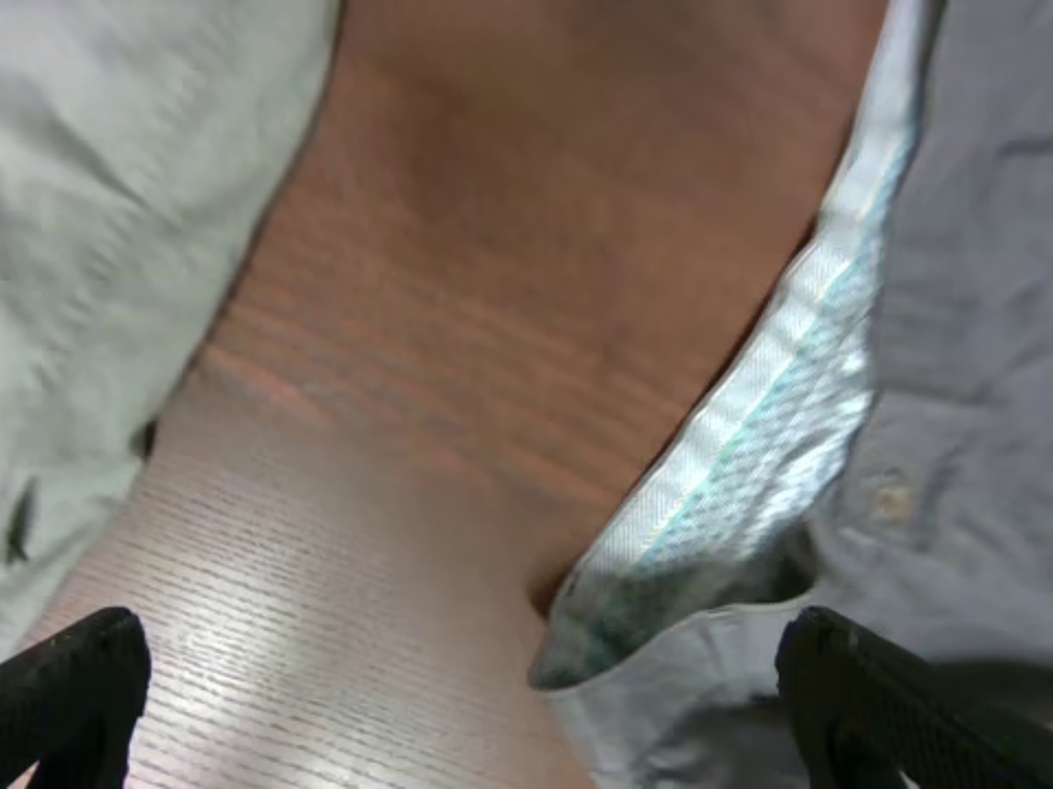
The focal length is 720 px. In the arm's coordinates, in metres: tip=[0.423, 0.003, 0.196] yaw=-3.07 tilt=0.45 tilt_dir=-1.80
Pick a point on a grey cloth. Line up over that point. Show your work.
Grey cloth: at (977, 540)
Going straight down, the gripper lands at: (395, 458)
Gap right in the image ≈ 0.275 m
Gap up in the image ≈ -0.041 m
Image right, in the arm's axes = (cos(yaw), sin(yaw)) = (cos(-3.07), sin(-3.07)) = (-0.997, -0.072)
Image up, in the arm's axes = (-sin(yaw), cos(yaw)) = (0.072, -0.997)
Move = gap right · image right + gap up · image up = 0.275 · (-0.997, -0.072) + (-0.041) · (0.072, -0.997) = (-0.277, 0.021) m
New position = tip + move = (0.423, 0.003) + (-0.277, 0.021) = (0.146, 0.024) m
Distance to move = √((-0.277)² + 0.021²) = 0.278 m
Lined up before moving (within 0.02 m)? 0.278 ≥ 0.02, so no
